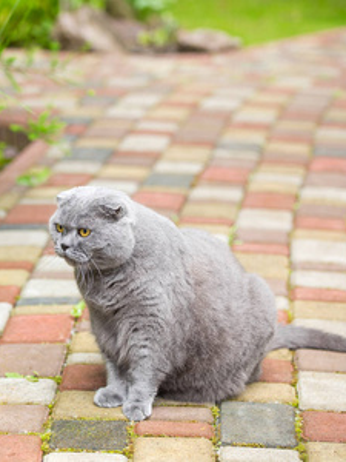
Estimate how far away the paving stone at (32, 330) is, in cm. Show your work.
Edge pixels: (4, 328), (72, 328)
Physical span: about 26.9 cm
Apparent span = 72 - 4 = 68 px
Focal length: about 870 px
Distance from the camera = focal length * physical span / apparent span = 870 * 26.9 / 68 = 344.2 cm
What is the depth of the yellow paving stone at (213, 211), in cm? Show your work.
Edge pixels: (183, 208), (238, 211)
Physical span: about 28.8 cm
Apparent span = sqrt((238 - 183)^2 + (211 - 208)^2) = 55 px
Distance from the camera = focal length * physical span / apparent span = 870 * 28.8 / 55 = 455.6 cm
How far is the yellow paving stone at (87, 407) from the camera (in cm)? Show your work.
Edge pixels: (53, 407), (120, 408)
Physical span: about 22.2 cm
Apparent span = sqrt((120 - 53)^2 + (408 - 407)^2) = 67 px
Distance from the camera = focal length * physical span / apparent span = 870 * 22.2 / 67 = 288.3 cm
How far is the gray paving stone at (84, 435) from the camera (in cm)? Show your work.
Edge pixels: (51, 434), (129, 436)
Physical span: about 24.4 cm
Apparent span = sqrt((129 - 51)^2 + (436 - 434)^2) = 78 px
Distance from the camera = focal length * physical span / apparent span = 870 * 24.4 / 78 = 272.2 cm
